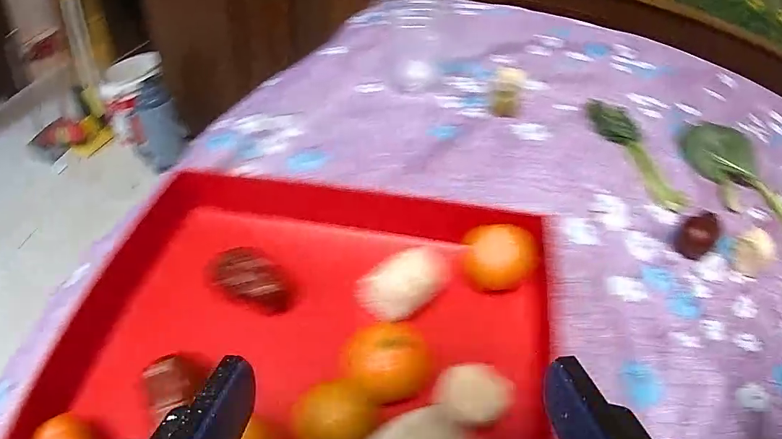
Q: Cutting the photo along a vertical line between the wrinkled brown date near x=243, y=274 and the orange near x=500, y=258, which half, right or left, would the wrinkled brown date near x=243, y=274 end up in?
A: Left
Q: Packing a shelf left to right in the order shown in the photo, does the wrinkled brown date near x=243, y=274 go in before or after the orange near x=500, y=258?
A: Before
